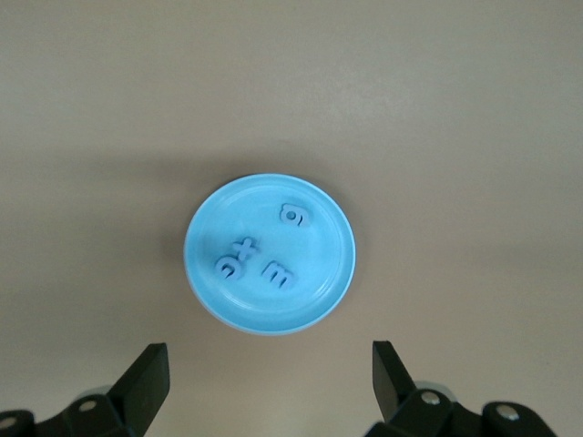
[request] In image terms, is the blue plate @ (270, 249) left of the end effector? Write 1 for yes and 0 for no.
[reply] 1
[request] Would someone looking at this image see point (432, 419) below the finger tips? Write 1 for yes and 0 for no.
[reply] 1.
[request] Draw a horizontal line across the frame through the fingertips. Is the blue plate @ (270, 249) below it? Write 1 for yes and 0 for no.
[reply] 0.
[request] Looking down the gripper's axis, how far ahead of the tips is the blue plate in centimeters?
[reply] 26.3 centimetres.
